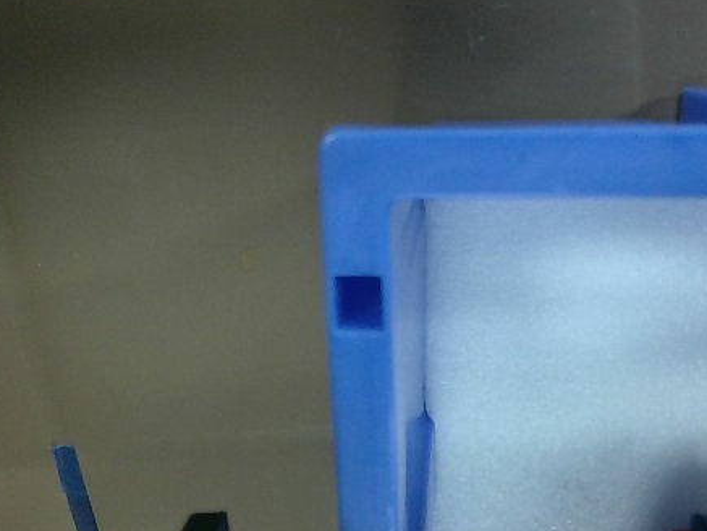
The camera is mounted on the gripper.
Any idea how far the box wall near (368, 437) is from the point at (316, 486)? ~17.3 centimeters.
Is the point at (429, 353) out past 10 centimeters from the camera? True or false? True.
Estimate the true distance between the point at (683, 267) and the point at (26, 394). ~25.4 centimeters.
Tell me how much more distant the point at (26, 394) is than the box wall near (368, 437). ~17.0 centimeters.
what is distance of the point at (316, 486) to the camera ~30.2 centimeters.
How much distance lies between the point at (696, 457) and the point at (625, 326), point to point? ~5.3 centimeters.
Report the point-to-point distance between the point at (429, 353) and the point at (110, 235). ~12.9 centimeters.
